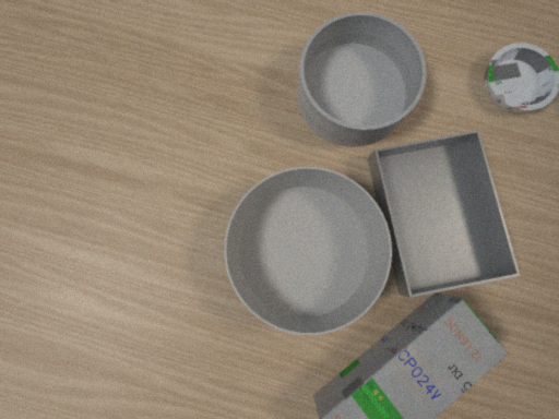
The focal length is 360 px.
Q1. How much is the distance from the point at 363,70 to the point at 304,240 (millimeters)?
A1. 162 mm

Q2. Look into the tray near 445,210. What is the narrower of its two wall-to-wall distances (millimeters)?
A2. 84 mm

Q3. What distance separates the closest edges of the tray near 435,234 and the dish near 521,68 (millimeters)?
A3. 42 mm

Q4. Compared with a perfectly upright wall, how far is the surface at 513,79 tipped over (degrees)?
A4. 90°

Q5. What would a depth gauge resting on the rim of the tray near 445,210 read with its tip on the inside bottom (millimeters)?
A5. 24 mm

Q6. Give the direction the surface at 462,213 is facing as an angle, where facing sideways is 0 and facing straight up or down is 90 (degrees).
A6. 90°

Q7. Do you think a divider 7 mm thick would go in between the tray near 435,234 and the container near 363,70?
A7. yes

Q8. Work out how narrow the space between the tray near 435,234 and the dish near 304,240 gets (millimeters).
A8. 11 mm

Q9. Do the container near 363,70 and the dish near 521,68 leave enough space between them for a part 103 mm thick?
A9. no

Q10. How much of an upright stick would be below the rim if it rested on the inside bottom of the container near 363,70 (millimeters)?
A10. 37 mm

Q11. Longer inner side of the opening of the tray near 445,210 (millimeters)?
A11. 115 mm

